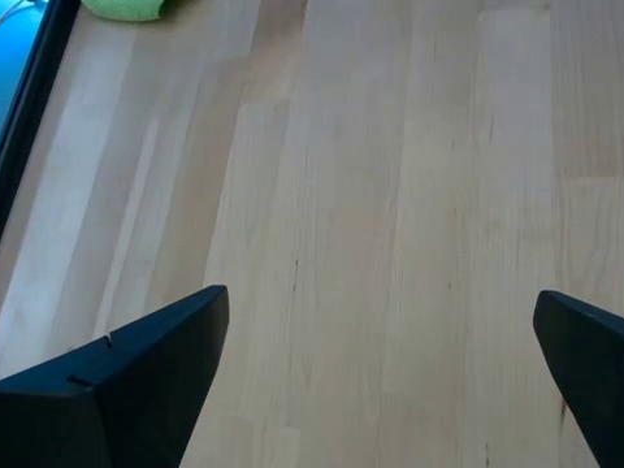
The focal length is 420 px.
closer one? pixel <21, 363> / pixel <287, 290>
Pixel <287, 290> is in front.
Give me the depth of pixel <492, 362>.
Pixel <492, 362> sits about 228 millimeters away.
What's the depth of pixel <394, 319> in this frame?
Maybe 256 millimeters.
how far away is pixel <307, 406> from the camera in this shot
Close to 262 millimeters.
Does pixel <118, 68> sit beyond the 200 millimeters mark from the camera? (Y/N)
Y
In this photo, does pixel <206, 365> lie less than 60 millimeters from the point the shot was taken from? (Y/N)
N
